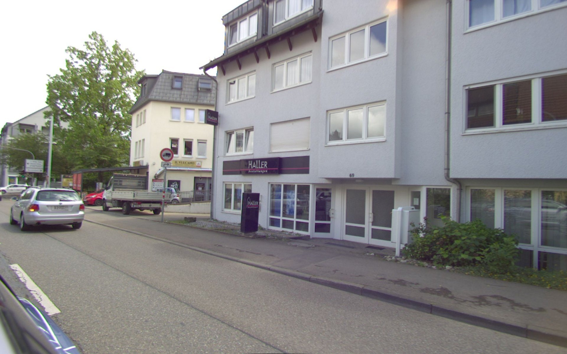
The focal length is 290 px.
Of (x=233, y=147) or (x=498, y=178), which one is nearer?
(x=498, y=178)

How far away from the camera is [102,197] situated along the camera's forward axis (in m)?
18.9

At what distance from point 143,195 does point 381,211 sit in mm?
12213

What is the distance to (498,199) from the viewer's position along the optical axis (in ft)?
25.7

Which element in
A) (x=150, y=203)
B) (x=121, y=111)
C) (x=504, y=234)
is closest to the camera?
(x=504, y=234)

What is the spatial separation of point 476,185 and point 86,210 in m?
12.3

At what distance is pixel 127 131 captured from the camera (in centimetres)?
3816

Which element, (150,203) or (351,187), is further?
(150,203)

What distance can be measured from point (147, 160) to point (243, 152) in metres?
16.3

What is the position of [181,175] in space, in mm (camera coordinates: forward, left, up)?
(27063, 9000, 42)

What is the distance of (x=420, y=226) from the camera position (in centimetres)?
785

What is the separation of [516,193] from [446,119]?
99.6 inches

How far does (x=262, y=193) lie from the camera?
13.1 metres

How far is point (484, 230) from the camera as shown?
6.51 m

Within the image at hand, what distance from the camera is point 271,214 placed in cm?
1310

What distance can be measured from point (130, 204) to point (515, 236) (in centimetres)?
1725

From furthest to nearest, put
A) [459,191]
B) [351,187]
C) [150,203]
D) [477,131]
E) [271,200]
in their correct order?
1. [150,203]
2. [271,200]
3. [351,187]
4. [459,191]
5. [477,131]

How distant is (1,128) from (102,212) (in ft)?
159

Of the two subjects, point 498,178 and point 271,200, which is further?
point 271,200

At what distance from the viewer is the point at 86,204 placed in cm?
1028

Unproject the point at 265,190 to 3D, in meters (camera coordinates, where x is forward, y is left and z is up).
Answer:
(12.99, 0.59, -0.60)

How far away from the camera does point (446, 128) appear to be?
8363 millimetres

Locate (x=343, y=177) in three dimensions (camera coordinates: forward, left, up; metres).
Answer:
(9.92, -2.17, -0.04)
